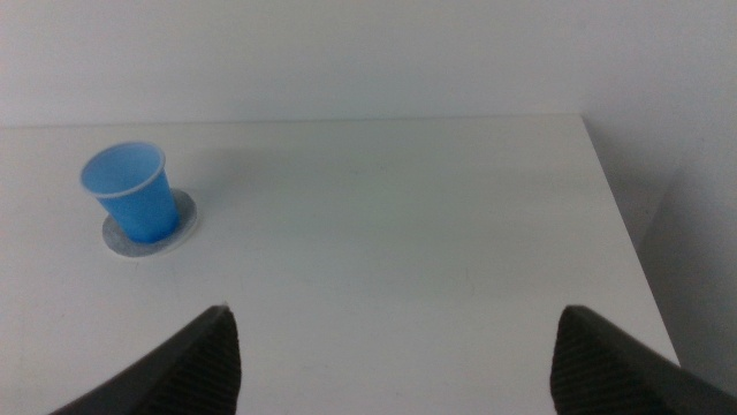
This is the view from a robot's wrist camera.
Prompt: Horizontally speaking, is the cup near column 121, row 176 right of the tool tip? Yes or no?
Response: No.

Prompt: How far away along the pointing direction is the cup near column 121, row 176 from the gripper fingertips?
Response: 35.1cm.

